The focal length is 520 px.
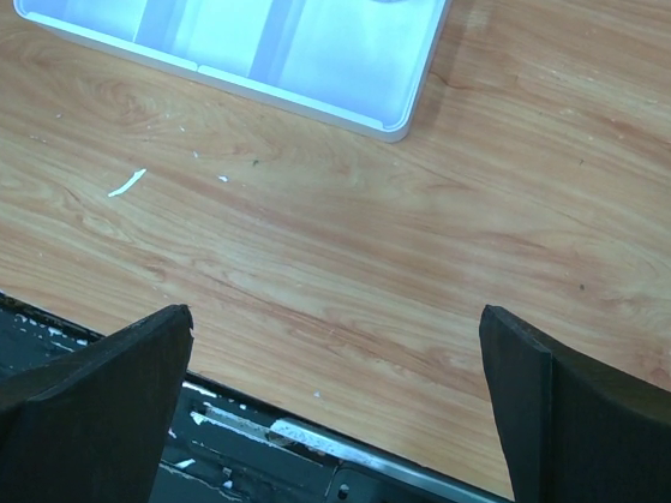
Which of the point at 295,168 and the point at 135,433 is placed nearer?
the point at 135,433

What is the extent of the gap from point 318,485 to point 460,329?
148 millimetres

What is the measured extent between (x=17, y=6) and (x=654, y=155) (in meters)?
0.421

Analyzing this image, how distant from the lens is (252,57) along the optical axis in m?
0.353

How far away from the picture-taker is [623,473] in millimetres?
69

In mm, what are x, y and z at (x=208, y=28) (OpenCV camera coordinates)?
(-88, -155, 358)

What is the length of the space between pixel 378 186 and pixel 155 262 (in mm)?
168

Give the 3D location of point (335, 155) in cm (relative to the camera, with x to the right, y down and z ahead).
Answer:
(0.1, -6.5, 35.2)

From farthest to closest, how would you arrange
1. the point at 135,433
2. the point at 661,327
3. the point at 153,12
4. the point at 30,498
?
1. the point at 153,12
2. the point at 661,327
3. the point at 135,433
4. the point at 30,498

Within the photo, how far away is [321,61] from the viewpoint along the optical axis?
0.348 metres

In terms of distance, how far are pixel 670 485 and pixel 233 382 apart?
0.334 m

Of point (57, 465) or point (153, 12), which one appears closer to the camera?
point (57, 465)

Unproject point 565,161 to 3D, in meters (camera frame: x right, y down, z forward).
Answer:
(0.151, -0.059, 0.329)

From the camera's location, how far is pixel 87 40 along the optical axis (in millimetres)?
346

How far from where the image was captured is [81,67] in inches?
14.85

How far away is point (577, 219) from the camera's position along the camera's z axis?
329mm

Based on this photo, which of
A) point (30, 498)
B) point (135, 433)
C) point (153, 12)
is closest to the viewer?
point (30, 498)

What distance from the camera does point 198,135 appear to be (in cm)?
36.5

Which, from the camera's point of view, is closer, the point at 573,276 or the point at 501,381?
the point at 501,381

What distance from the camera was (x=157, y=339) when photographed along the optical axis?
0.126m

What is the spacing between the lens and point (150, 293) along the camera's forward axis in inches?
14.72

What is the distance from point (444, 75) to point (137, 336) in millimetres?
286

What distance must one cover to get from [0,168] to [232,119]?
0.596 feet
